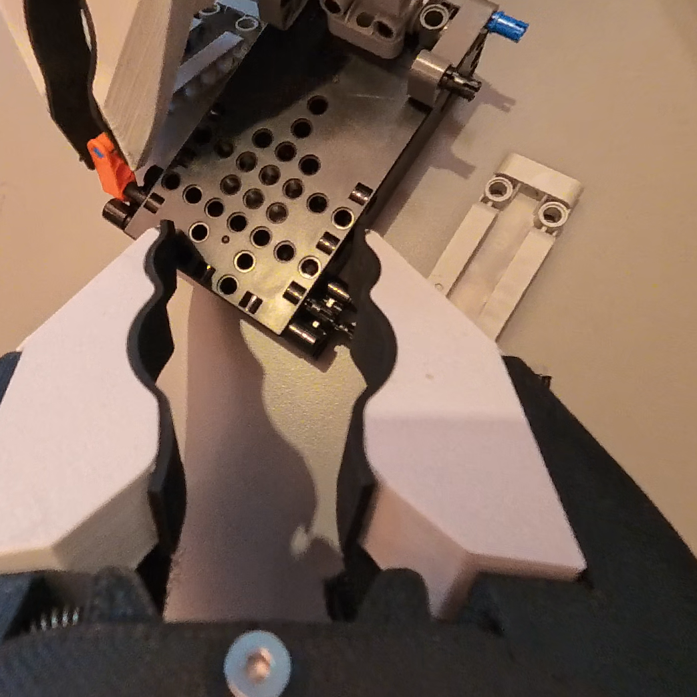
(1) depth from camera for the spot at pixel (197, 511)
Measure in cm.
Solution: 16.1 centimetres.
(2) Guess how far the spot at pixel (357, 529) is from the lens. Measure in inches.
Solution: 3.1 inches.
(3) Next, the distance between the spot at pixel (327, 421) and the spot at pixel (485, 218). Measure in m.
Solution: 0.075 metres.
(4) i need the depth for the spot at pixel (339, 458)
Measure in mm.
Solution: 162 millimetres.
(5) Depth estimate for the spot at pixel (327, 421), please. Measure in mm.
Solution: 163 millimetres.
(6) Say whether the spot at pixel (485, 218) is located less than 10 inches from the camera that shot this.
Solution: Yep.
